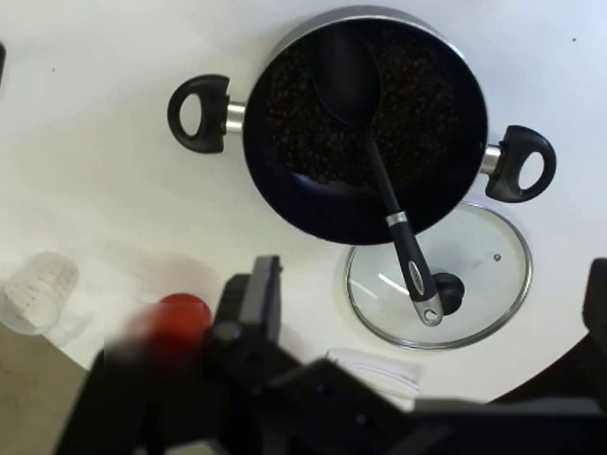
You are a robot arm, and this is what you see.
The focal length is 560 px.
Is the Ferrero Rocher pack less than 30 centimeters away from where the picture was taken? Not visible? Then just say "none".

none

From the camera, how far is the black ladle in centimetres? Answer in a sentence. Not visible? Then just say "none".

Looking through the camera, the black ladle is about 58.8 centimeters away.

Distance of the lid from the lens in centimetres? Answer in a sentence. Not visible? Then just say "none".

The lid is at a depth of 74.8 centimeters.

